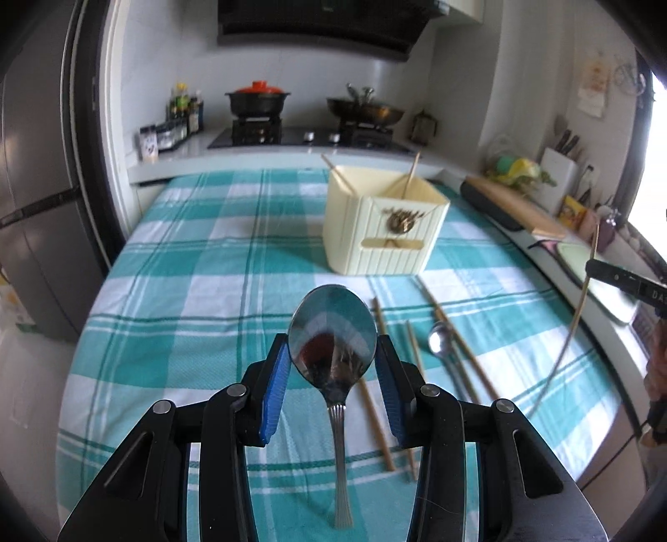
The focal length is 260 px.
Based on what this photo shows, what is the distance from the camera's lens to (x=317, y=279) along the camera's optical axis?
364 millimetres

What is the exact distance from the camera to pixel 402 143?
106.4cm

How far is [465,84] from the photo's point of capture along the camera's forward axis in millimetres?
792

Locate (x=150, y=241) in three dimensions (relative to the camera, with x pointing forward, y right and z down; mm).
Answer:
(385, -332, -64)

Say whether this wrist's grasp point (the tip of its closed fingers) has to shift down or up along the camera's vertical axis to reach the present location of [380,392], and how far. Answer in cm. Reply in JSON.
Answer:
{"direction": "down", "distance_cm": 8.4}

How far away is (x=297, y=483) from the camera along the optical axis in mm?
163

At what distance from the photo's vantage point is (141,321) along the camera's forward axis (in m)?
0.259

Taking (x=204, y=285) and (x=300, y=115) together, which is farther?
(x=300, y=115)

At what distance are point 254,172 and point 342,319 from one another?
650 millimetres

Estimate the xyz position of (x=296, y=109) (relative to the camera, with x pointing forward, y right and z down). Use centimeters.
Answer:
(103.8, -16.6, -79.5)

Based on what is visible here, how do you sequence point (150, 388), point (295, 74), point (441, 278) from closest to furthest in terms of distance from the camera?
point (150, 388)
point (441, 278)
point (295, 74)

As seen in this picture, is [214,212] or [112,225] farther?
[112,225]

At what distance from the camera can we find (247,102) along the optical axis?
716 millimetres

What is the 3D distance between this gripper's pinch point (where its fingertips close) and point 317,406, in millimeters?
131

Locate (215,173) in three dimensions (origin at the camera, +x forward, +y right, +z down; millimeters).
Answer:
(632, -326, -288)

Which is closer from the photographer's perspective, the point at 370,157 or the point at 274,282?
the point at 274,282

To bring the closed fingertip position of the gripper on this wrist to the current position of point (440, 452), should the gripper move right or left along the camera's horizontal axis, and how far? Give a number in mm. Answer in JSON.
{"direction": "right", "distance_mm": 27}

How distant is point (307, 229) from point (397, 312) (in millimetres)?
227

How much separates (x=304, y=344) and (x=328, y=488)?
0.510 feet

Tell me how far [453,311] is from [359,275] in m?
0.151

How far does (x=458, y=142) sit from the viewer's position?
37.36 inches

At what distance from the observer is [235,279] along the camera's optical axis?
0.343m

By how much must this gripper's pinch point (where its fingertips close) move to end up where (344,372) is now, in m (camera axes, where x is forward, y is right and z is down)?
(-0.027, 0.006, 0.006)

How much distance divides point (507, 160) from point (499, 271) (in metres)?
0.626

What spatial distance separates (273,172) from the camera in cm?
66.0

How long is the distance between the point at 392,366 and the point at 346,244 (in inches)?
10.42

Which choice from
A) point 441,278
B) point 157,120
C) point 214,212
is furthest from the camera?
point 157,120
